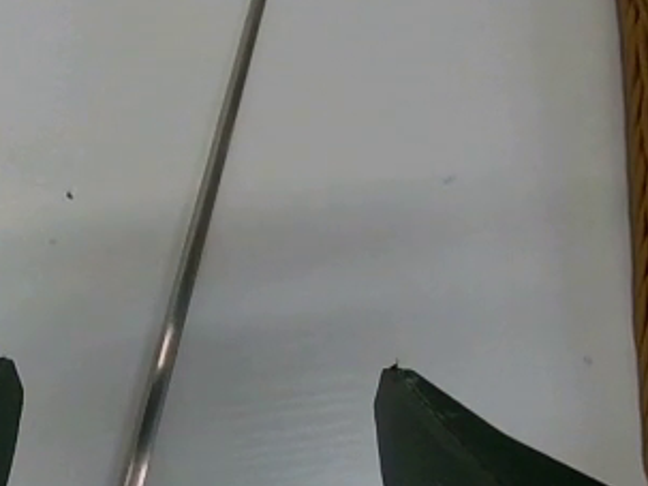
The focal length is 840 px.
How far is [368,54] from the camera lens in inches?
11.35

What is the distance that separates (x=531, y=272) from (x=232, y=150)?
0.386 feet

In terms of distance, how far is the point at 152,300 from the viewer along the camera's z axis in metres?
0.255

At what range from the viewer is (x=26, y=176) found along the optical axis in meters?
0.242

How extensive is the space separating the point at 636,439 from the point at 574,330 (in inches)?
1.96

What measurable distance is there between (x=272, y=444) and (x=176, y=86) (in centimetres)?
11.7

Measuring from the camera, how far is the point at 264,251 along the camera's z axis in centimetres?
27.0

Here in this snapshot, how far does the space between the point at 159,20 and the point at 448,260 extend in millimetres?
125

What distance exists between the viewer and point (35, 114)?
0.244 metres

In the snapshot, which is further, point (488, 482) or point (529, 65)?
point (529, 65)

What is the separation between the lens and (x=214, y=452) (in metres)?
0.260

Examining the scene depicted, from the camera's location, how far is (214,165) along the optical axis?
0.868 ft

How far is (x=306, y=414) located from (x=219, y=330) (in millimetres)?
41

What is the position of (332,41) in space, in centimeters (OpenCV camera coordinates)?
(0.2, -6.6, 28.3)

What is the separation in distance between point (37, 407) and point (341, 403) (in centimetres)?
9.8

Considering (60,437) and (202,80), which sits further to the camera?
(202,80)

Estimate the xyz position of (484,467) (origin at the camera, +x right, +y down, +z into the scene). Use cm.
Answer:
(1.8, 2.6, 9.7)

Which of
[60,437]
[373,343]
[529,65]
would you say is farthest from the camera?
[529,65]

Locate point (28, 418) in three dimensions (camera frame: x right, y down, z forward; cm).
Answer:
(-8.7, 5.2, 23.8)

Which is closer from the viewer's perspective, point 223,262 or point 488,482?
point 488,482

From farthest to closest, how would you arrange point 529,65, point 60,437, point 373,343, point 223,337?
point 529,65 > point 373,343 > point 223,337 > point 60,437

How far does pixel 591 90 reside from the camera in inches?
12.71

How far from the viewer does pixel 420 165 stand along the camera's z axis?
29.4 cm
